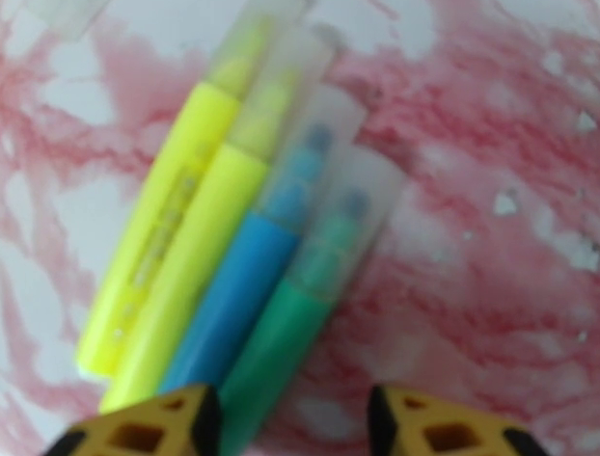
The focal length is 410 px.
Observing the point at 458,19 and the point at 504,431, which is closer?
the point at 504,431

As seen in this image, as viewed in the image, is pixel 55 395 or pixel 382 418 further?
pixel 55 395

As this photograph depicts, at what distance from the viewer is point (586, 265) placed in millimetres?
88

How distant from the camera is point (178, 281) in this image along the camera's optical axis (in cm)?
9.9

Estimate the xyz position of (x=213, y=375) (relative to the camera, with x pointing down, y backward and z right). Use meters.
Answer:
(0.039, -0.098, -0.022)

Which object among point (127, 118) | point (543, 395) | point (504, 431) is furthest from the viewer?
point (127, 118)

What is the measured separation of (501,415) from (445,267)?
48mm

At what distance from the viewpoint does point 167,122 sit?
0.115m

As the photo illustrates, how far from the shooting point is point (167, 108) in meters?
0.115

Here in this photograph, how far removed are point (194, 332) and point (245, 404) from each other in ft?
0.077

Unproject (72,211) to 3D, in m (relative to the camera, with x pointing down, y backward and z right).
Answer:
(-0.005, -0.124, -0.079)

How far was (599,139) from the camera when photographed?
3.42 inches

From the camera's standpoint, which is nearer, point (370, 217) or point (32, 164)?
point (370, 217)

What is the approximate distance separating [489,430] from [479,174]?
0.063m

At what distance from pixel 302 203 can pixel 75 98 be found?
3.81 inches

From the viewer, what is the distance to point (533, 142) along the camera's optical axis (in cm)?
9.2

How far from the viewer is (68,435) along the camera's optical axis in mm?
63

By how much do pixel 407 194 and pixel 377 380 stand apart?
5.0 centimetres

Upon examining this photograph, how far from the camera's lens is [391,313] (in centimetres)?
10.1

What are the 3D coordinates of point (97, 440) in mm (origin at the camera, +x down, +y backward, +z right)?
(42, -63, -40)

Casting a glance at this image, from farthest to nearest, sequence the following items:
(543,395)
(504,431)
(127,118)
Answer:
(127,118)
(543,395)
(504,431)

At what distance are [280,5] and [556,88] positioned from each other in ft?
0.280

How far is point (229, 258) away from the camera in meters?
0.097
